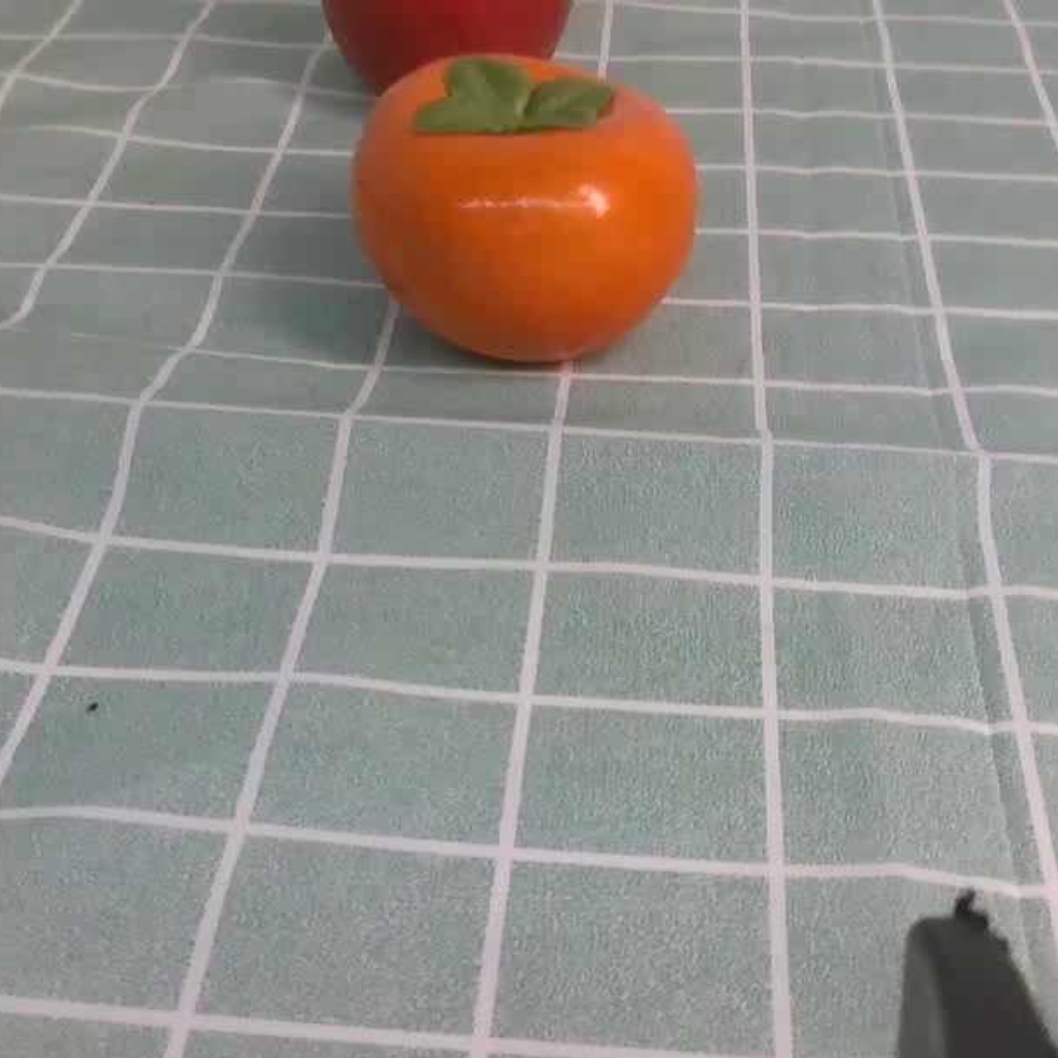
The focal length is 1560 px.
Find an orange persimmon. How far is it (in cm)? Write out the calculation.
Pixel: (528, 184)
Edge pixels: (356, 153), (683, 265)
Apparent span = sqrt((683 - 356)^2 + (265 - 153)^2) = 346 px
Physical span: about 8.3 cm
Distance = focal length * physical span / apparent span = 1560 * 8.3 / 346 = 37.4 cm
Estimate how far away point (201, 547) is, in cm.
34.2
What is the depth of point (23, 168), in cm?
47.6
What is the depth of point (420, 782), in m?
0.29
